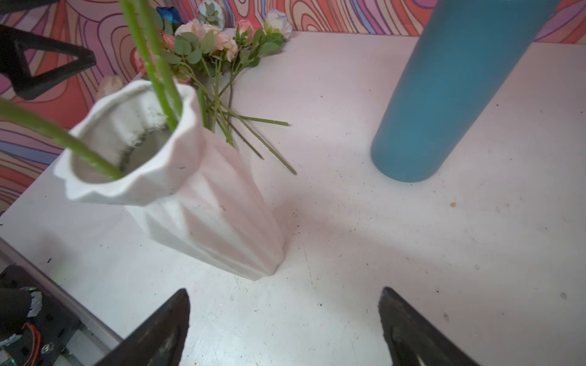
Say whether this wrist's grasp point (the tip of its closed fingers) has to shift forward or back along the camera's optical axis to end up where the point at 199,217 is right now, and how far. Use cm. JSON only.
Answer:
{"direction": "forward", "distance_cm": 2.6}

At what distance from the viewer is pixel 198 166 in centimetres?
11.1

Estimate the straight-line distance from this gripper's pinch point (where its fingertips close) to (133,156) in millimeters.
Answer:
117

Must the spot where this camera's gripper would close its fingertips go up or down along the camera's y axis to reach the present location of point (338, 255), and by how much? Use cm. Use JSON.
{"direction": "down", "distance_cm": 4.3}

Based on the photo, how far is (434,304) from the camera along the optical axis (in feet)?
0.79

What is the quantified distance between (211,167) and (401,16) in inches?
24.00

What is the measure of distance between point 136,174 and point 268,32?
56.7cm

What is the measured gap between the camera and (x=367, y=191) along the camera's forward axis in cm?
32.0

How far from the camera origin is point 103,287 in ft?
1.04

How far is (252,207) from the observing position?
16.0 cm

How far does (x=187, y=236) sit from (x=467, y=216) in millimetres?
348

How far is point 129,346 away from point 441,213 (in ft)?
1.15

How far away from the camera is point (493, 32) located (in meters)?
0.15

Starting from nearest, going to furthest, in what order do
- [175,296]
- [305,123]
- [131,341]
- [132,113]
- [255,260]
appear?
[131,341], [175,296], [132,113], [255,260], [305,123]

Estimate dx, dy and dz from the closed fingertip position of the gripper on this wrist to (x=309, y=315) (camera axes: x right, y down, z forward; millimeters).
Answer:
(33, 105, 162)

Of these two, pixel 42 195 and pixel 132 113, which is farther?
pixel 42 195

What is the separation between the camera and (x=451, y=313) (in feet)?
0.77

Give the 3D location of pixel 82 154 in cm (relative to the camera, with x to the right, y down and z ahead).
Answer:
(-8.2, -1.1, 8.4)

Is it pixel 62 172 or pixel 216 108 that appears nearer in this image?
pixel 62 172

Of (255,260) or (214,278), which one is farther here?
(214,278)

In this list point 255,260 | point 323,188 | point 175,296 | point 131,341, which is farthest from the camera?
point 323,188

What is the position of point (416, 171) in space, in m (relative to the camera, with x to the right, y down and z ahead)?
(0.189, -0.015, 0.288)

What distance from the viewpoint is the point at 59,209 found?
1.329ft

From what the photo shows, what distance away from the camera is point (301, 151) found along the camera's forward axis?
37.7cm

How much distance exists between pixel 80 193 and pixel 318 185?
29.0 cm

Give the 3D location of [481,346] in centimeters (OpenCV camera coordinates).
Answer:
(21.2, 16.3, 21.9)

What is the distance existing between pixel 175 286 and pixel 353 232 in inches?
10.61
